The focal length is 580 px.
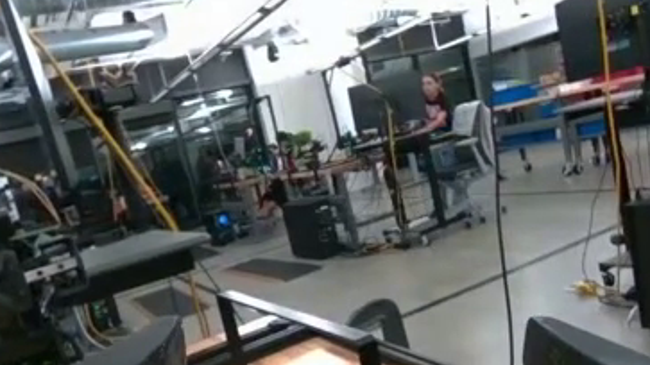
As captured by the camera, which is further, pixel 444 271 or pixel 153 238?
pixel 444 271

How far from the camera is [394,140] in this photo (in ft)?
15.600

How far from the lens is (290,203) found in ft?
17.255

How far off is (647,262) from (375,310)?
2231 millimetres

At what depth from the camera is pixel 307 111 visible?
18.077 feet

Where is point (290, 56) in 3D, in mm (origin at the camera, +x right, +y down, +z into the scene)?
(-319, -1159, 5511)

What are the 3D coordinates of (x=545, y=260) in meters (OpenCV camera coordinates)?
(1.465, 0.523, 3.860)

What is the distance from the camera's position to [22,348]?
0.640 metres

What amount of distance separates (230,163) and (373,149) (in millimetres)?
1374

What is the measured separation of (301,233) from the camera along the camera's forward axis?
527.7cm

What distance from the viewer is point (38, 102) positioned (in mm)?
1051

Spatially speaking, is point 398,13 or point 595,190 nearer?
point 595,190

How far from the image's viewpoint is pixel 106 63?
519.4 cm

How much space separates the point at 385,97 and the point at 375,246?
1.243m

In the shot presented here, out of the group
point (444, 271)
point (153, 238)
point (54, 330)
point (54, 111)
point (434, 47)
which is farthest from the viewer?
point (434, 47)

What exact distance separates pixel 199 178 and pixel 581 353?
5407mm

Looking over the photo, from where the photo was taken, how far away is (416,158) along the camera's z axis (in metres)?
5.040

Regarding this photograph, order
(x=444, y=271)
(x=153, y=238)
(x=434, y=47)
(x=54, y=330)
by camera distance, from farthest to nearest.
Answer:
(x=434, y=47)
(x=444, y=271)
(x=153, y=238)
(x=54, y=330)

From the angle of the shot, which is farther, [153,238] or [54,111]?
[153,238]

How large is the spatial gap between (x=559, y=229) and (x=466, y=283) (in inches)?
47.82

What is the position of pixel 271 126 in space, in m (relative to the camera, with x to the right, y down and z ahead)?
(-0.497, -0.509, 5.408)

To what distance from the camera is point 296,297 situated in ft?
13.702

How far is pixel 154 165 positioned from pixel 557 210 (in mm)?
3566
